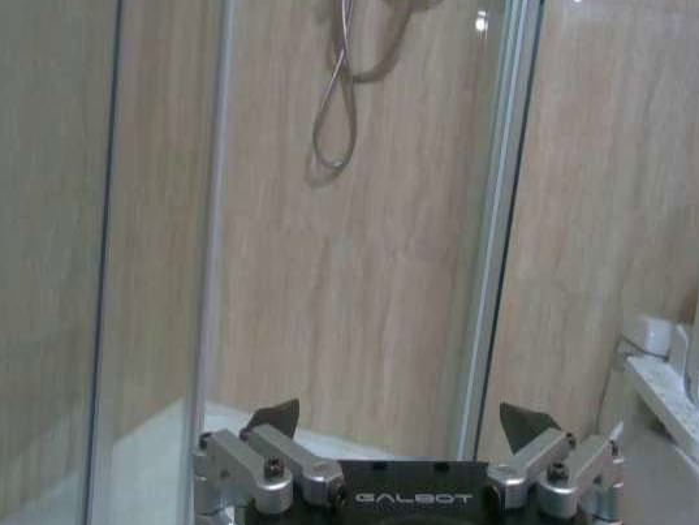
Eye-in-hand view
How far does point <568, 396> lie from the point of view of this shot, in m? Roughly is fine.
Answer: 1.11
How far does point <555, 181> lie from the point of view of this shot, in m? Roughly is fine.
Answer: 1.10
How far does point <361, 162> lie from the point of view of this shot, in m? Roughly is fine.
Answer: 1.18
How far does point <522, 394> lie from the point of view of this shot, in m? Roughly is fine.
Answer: 1.13
